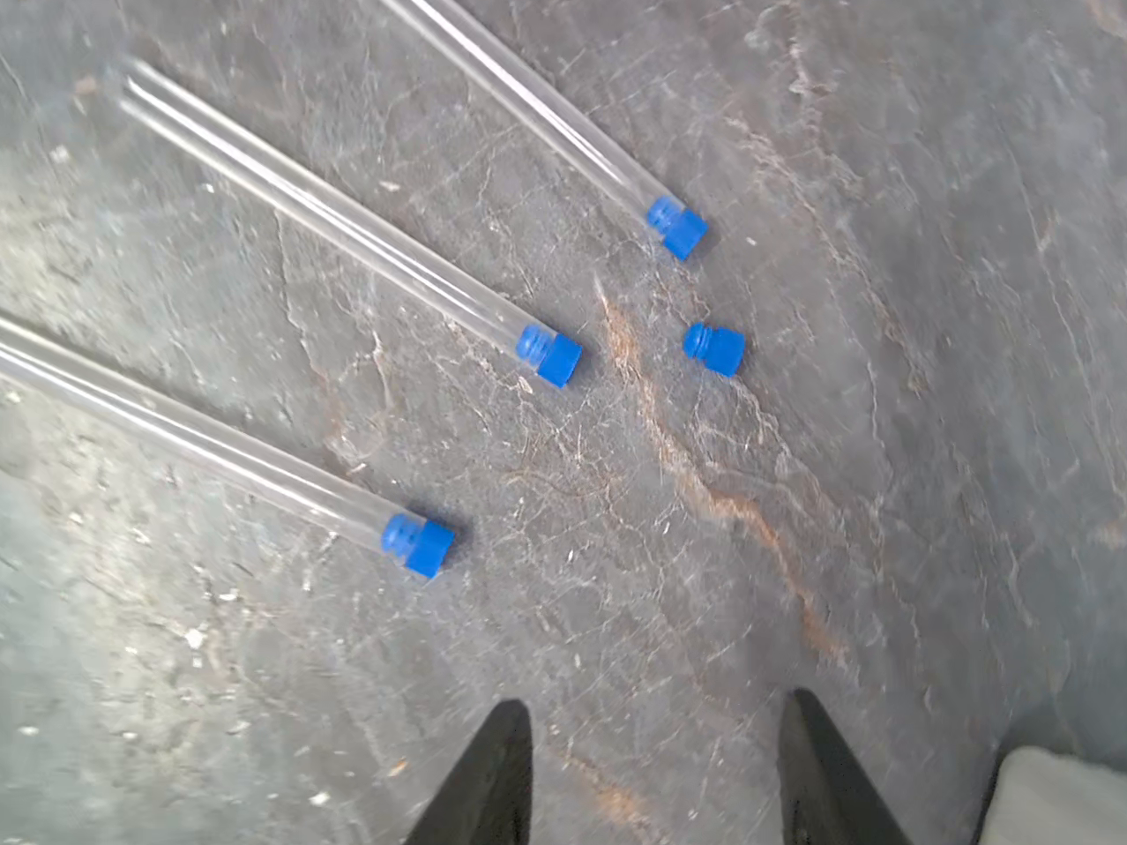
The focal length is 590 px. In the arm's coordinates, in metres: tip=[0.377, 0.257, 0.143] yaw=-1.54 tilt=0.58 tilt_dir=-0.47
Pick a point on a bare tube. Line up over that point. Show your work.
Bare tube: pixel (162, 104)
Spot straight below the gripper: (544, 569)
Error right in the picture ≈ -0.122 m
Error up in the picture ≈ 0.141 m
Picture right, in the arm's axes = (cos(yaw), sin(yaw)) = (cos(-1.54), sin(-1.54)) = (0.031, -1.000)
Picture up, in the arm's axes = (-sin(yaw), cos(yaw)) = (1.000, 0.031)
Move = error right * picture right + error up * picture up = -0.122 * (0.031, -1.000) + 0.141 * (1.000, 0.031) = (0.137, 0.126) m
New position = tip + move = (0.377, 0.257) + (0.137, 0.126) = (0.514, 0.383) m
Length of the move = sqrt(0.137^2 + 0.126^2) = 0.186 m
Lined up before the move (within 0.02 m)? 0.186 >= 0.02, so no
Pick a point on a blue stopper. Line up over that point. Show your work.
Blue stopper: pixel (715, 347)
Spot straight below the gripper: (544, 569)
Error right in the picture ≈ 0.060 m
Error up in the picture ≈ 0.078 m
Picture right, in the arm's axes = (cos(yaw), sin(yaw)) = (cos(-1.54), sin(-1.54)) = (0.031, -1.000)
Picture up, in the arm's axes = (-sin(yaw), cos(yaw)) = (1.000, 0.031)
Move = error right * picture right + error up * picture up = 0.060 * (0.031, -1.000) + 0.078 * (1.000, 0.031) = (0.080, -0.058) m
New position = tip + move = (0.377, 0.257) + (0.080, -0.058) = (0.457, 0.199) m
Length of the move = sqrt(0.080^2 + (-0.058)^2) = 0.099 m
Lined up before the move (within 0.02 m)? 0.099 >= 0.02, so no
